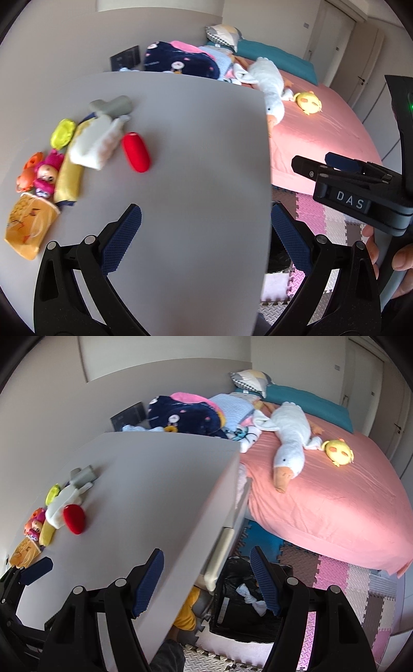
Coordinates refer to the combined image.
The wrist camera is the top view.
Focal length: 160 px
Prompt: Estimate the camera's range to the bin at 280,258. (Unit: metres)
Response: 0.600 m

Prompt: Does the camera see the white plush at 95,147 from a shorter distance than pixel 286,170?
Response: Yes

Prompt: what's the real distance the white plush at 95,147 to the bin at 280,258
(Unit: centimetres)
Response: 79.1 cm

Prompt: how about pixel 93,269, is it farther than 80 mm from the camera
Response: No

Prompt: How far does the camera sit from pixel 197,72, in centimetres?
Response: 47.8 cm

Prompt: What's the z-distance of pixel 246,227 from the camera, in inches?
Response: 6.0 in

